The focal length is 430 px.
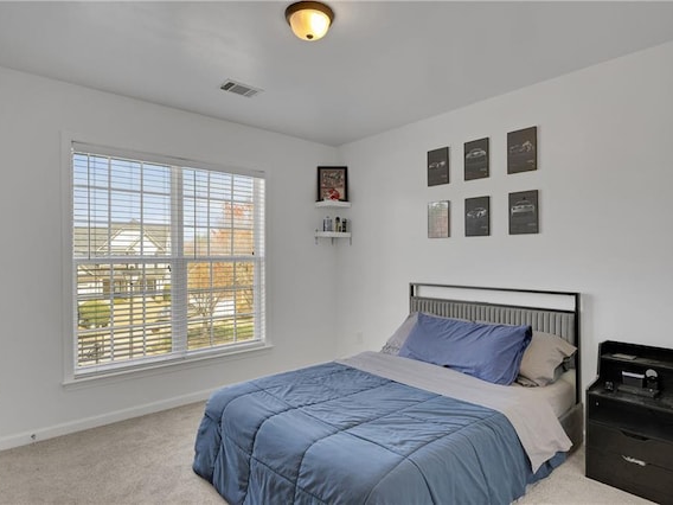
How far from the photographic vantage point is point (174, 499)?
226 centimetres

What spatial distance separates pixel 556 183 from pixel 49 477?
3746mm

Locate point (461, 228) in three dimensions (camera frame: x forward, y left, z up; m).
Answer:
(3.64, -1.06, 0.21)

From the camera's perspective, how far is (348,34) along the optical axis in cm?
240

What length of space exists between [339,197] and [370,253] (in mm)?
701

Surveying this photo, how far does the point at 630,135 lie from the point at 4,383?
4.39 m

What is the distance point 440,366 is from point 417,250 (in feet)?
4.23

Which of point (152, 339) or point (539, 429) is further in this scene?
point (152, 339)

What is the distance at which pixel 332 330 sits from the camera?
4.75 metres

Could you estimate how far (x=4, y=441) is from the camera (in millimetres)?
2794

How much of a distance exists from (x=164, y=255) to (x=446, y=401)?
8.27 ft

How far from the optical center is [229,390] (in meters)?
2.51

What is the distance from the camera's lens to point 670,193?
8.41 ft

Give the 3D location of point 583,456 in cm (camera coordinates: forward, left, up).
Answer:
(270, -156, -129)

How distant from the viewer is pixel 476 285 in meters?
3.52

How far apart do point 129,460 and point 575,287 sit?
315cm

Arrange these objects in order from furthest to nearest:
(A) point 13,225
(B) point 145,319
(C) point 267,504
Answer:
(B) point 145,319 > (A) point 13,225 > (C) point 267,504

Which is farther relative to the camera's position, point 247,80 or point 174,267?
point 174,267

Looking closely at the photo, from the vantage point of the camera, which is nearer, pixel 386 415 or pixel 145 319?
pixel 386 415

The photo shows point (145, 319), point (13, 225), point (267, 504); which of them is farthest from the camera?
point (145, 319)

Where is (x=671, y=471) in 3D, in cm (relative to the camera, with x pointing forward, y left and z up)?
(220, -172, -112)

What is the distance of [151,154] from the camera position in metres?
3.48

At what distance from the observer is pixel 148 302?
11.5ft
